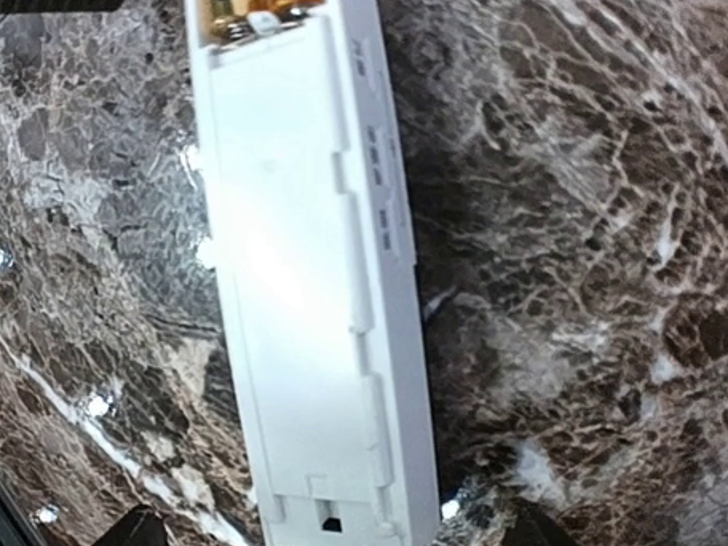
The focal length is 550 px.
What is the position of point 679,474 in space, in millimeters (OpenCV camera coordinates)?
(58, 37, 85)

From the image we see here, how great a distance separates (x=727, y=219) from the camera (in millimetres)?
77

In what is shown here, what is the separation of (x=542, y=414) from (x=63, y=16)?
15.7cm

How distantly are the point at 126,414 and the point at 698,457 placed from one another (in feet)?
0.443

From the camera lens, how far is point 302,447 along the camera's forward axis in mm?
86

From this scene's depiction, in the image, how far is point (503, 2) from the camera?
86 mm

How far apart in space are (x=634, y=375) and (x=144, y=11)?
0.436ft

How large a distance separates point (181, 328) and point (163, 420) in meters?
0.027

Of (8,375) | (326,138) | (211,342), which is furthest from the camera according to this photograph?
(8,375)

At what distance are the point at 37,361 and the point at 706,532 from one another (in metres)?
0.182

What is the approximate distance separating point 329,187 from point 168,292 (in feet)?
0.206

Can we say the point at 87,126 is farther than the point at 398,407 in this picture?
Yes

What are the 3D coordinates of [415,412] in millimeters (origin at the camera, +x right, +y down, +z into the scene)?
(8, 23, 87)

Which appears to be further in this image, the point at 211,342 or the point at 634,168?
the point at 211,342

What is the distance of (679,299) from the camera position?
0.270 feet

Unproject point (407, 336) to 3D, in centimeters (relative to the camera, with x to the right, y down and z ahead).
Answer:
(0.7, 1.0, 8.6)

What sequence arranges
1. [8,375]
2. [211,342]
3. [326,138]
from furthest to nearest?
1. [8,375]
2. [211,342]
3. [326,138]

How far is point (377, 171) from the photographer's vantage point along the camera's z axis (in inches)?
3.21

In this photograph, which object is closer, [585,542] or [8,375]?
[585,542]

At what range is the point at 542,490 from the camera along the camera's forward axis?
9.6 centimetres

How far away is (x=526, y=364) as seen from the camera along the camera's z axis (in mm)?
94

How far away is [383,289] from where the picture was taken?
8.0 centimetres

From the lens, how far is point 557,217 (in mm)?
89
